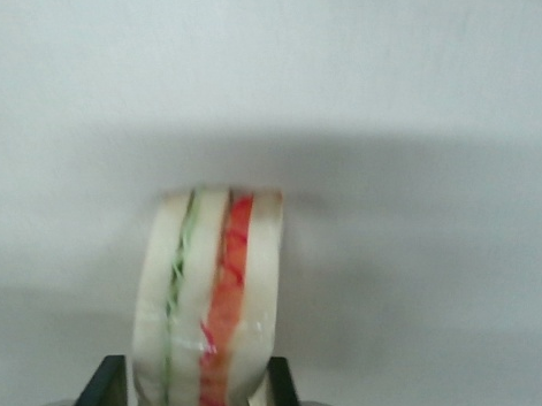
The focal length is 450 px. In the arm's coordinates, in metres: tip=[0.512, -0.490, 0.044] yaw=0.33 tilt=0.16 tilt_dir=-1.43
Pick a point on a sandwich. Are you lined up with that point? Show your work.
Sandwich: at (211, 320)
Where the gripper would land: (197, 376)
Gap right in the picture ~ 0.007 m
Gap up in the picture ~ 0.028 m
Picture right, in the arm's axes = (cos(yaw), sin(yaw)) = (cos(0.33), sin(0.33)) = (0.946, 0.324)
Picture up, in the arm's axes = (-sin(yaw), cos(yaw)) = (-0.324, 0.946)
Move = gap right * picture right + gap up * picture up = 0.007 * (0.946, 0.324) + 0.028 * (-0.324, 0.946) = (-0.002, 0.029) m
New position = tip + move = (0.512, -0.490) + (-0.002, 0.029) = (0.510, -0.461) m
Length of the move = sqrt((-0.002)**2 + 0.029**2) = 0.029 m
Lined up (within 0.02 m)? 0.029 >= 0.02, so no
